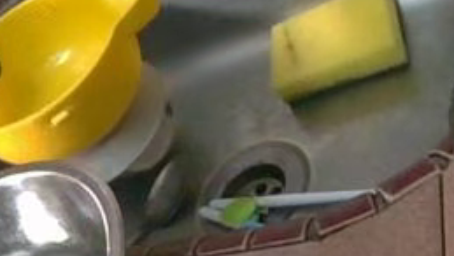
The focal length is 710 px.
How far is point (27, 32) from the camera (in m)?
0.42
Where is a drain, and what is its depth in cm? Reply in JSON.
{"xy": [263, 169], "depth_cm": 49.9}
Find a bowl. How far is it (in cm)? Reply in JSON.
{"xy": [65, 46], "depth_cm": 41.4}
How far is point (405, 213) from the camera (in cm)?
19.5
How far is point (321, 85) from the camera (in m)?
0.51
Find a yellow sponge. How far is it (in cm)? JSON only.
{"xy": [346, 41], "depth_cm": 50.2}
